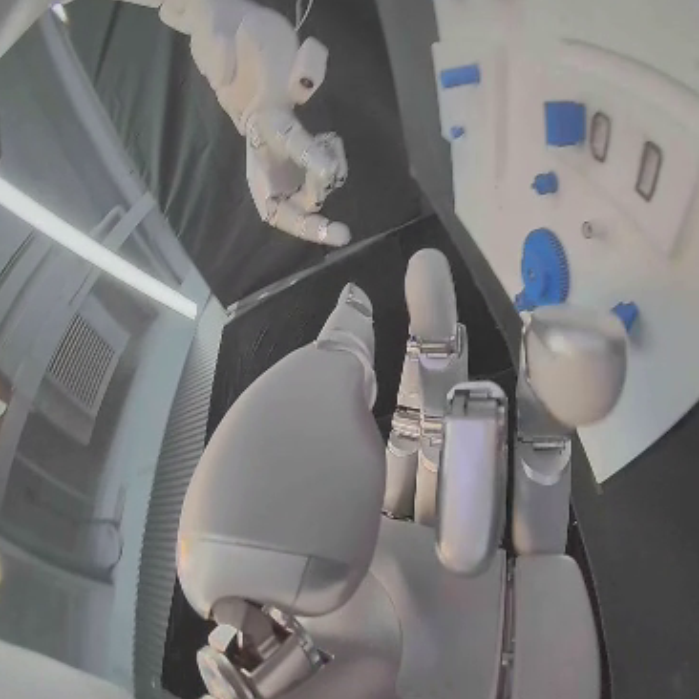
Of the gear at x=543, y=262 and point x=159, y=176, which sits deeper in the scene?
My answer is point x=159, y=176.
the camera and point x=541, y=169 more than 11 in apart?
nope
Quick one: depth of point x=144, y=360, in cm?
Roughly 164.8 cm from the viewpoint.
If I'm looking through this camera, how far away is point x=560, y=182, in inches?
Point x=560, y=182 sits about 5.5 in away.
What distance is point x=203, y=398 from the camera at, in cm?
That's 115.3 cm.
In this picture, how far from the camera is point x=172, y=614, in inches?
The depth is 25.3 in.
